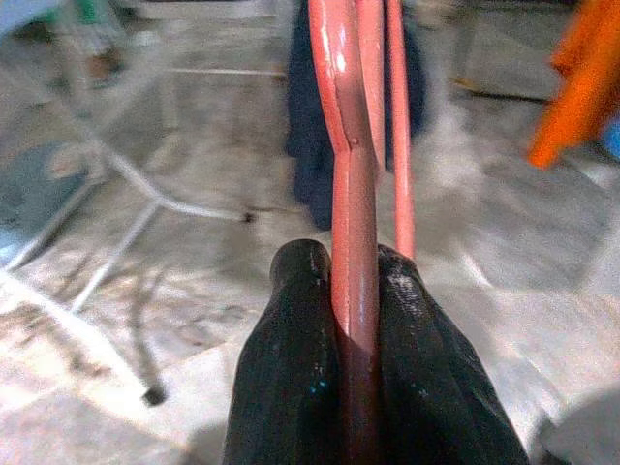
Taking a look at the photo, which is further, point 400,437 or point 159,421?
point 159,421

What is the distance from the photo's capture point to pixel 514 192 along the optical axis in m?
1.07

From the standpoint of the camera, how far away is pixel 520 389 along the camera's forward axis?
780 millimetres

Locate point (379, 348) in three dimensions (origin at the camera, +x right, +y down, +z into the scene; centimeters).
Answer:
(1.1, 2.0, 6.7)

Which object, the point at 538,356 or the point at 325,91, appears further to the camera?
the point at 538,356

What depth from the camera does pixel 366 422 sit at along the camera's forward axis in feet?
0.20

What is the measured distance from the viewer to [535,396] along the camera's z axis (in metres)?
0.77

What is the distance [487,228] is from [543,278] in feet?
0.57

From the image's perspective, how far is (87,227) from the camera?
107.3 cm

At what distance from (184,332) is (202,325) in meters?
0.04

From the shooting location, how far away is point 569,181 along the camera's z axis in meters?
1.08

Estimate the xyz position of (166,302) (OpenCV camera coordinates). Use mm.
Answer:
(-344, 168, 921)

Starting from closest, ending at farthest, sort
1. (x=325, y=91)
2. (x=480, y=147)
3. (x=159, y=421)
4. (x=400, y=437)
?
1. (x=400, y=437)
2. (x=325, y=91)
3. (x=159, y=421)
4. (x=480, y=147)

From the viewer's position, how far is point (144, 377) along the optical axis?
32.28 inches

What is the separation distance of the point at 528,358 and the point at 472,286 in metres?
0.19

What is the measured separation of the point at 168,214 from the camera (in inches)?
42.66

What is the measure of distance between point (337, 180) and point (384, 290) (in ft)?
0.08

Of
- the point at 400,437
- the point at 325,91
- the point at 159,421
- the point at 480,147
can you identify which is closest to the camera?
the point at 400,437

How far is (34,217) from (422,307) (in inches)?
45.56

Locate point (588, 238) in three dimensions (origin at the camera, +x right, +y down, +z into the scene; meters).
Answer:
(0.678, 0.019, 0.967)

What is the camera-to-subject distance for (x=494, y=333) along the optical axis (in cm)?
84.8

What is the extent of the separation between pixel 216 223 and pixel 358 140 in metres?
1.01

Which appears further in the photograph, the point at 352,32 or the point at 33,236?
the point at 33,236
